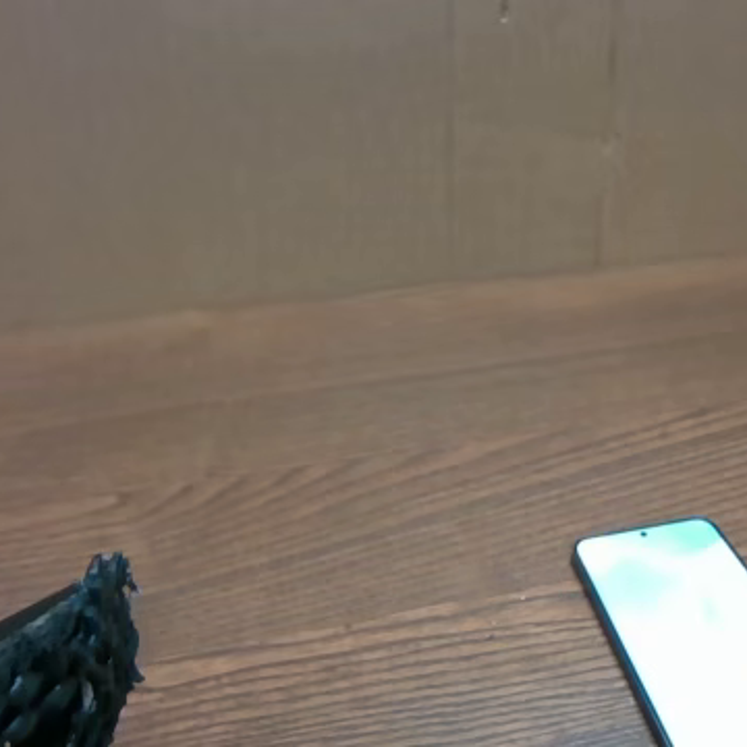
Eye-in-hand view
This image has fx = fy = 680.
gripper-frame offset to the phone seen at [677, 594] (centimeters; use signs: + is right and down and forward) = 9.8, 14.9, 15.6
